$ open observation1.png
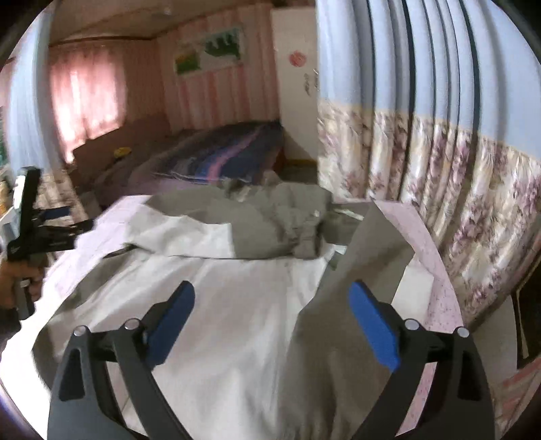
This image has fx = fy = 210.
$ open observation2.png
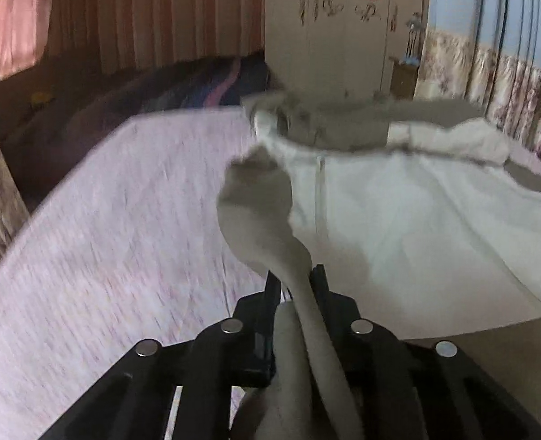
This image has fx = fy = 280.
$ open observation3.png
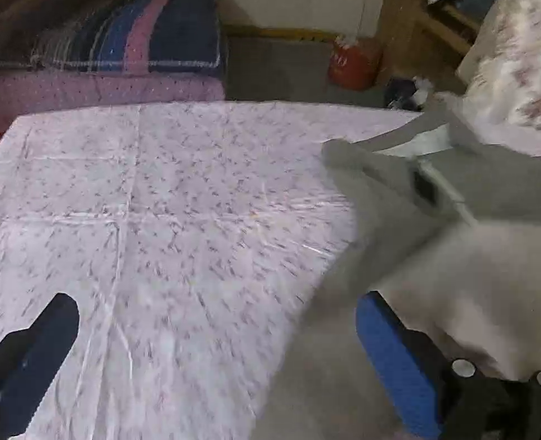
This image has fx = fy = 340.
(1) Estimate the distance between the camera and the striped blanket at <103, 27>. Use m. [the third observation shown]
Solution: 1.02 m
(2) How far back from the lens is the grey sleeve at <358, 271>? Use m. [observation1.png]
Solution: 0.27 m
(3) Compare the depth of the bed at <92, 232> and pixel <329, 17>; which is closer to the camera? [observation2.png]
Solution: The bed at <92, 232>
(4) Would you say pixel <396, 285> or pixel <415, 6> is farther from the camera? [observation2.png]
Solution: Pixel <415, 6>
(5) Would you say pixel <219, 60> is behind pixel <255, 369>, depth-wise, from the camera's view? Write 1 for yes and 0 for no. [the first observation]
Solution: 1
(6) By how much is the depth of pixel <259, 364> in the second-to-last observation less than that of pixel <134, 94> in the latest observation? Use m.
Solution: 1.00 m
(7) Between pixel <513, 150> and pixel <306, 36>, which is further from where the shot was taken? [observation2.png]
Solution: Pixel <306, 36>
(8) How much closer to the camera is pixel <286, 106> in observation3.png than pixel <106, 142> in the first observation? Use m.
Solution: 1.62 m
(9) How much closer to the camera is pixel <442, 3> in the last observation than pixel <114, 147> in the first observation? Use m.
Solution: 0.93 m
